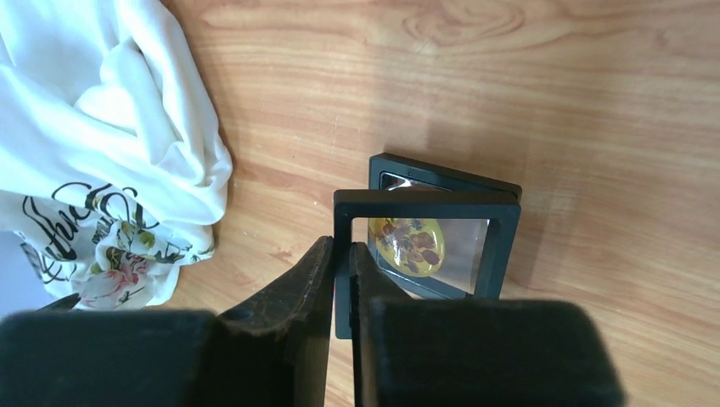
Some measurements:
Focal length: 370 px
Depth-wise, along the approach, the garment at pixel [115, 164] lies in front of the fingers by 0.092 meters.
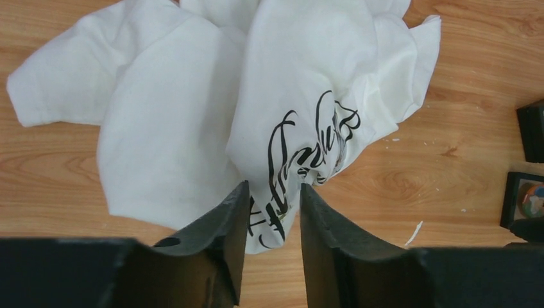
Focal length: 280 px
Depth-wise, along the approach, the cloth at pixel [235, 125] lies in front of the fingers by 0.026 meters.
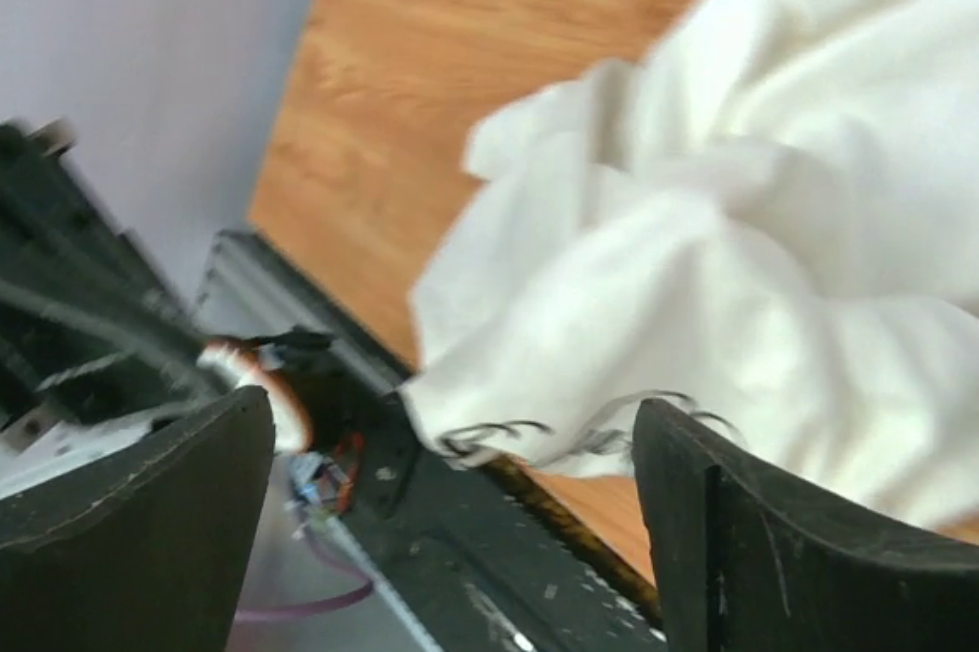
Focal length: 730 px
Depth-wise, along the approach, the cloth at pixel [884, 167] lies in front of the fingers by 0.165 meters.
